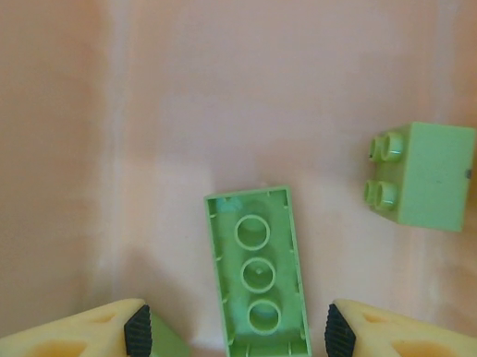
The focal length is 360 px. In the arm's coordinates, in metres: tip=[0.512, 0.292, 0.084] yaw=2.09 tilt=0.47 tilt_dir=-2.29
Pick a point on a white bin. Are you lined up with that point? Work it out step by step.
White bin: at (115, 91)
Going straight down, the gripper lands at: (256, 274)
Error right in the image ≈ -0.059 m
Error up in the image ≈ 0.070 m
Image right, in the arm's axes = (cos(yaw), sin(yaw)) = (cos(2.09), sin(2.09)) = (-0.496, 0.868)
Image up, in the arm's axes = (-sin(yaw), cos(yaw)) = (-0.868, -0.496)
Move = error right · image right + error up · image up = -0.059 · (-0.496, 0.868) + 0.070 · (-0.868, -0.496) = (-0.031, -0.086) m
New position = tip + move = (0.512, 0.292) + (-0.031, -0.086) = (0.481, 0.206) m
Distance to move = √((-0.031)² + (-0.086)²) = 0.091 m
Lined up (within 0.02 m)? 0.091 ≥ 0.02, so no
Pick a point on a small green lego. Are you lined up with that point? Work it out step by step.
Small green lego: at (419, 187)
Going straight down, the gripper lands at: (256, 274)
Error right in the image ≈ 0.051 m
Error up in the image ≈ 0.033 m
Image right, in the arm's axes = (cos(yaw), sin(yaw)) = (cos(2.09), sin(2.09)) = (-0.496, 0.868)
Image up, in the arm's axes = (-sin(yaw), cos(yaw)) = (-0.868, -0.496)
Move = error right · image right + error up · image up = 0.051 · (-0.496, 0.868) + 0.033 · (-0.868, -0.496) = (-0.054, 0.028) m
New position = tip + move = (0.512, 0.292) + (-0.054, 0.028) = (0.458, 0.320) m
Distance to move = √((-0.054)² + 0.028²) = 0.061 m
Lined up (within 0.02 m)? 0.061 ≥ 0.02, so no
